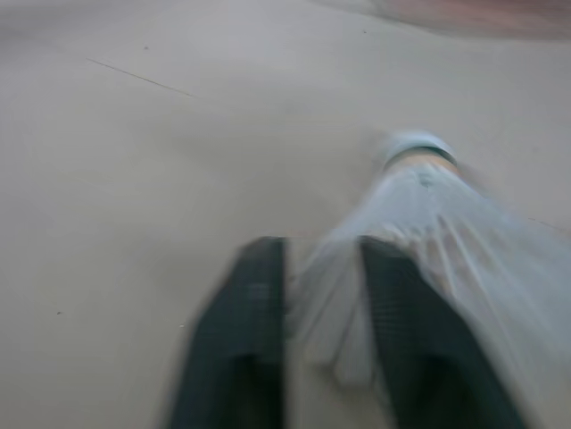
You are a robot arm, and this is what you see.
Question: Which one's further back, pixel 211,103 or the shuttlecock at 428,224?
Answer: pixel 211,103

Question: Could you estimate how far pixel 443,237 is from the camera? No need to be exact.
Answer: 108mm

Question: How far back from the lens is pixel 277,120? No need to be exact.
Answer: 153mm

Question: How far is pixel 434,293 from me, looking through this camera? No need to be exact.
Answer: 73mm

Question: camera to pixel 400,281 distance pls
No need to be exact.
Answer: 75mm

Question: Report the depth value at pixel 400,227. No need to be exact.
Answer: 111mm

